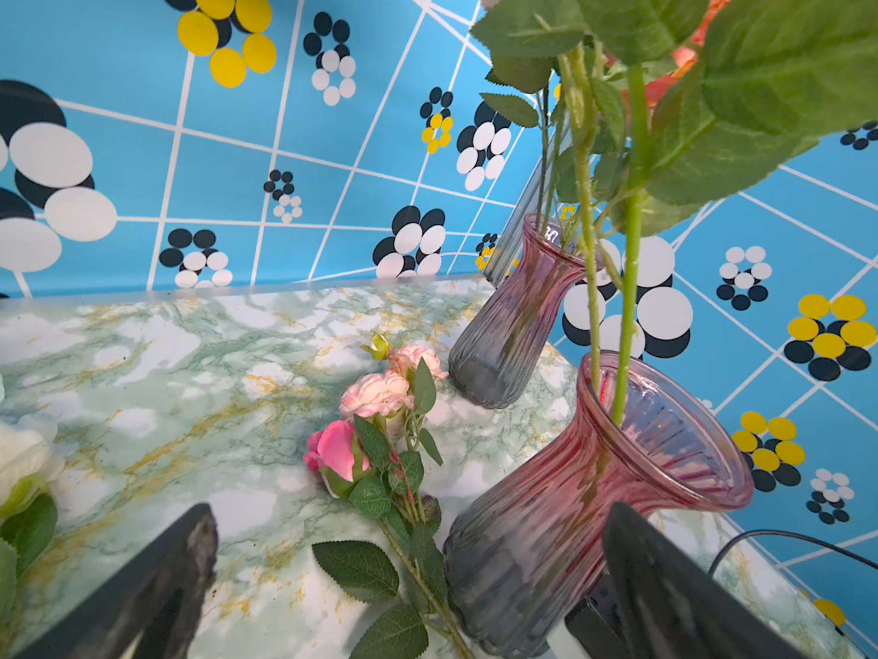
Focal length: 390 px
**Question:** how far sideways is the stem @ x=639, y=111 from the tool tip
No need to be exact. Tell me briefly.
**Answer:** About 8 centimeters right, I think.

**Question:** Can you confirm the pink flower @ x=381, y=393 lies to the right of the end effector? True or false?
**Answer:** False

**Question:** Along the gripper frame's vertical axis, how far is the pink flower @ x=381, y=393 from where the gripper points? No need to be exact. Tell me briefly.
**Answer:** You'd move 16 centimeters down.

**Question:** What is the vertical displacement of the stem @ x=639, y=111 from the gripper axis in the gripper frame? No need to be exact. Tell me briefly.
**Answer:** Estimate: 8 centimeters up.

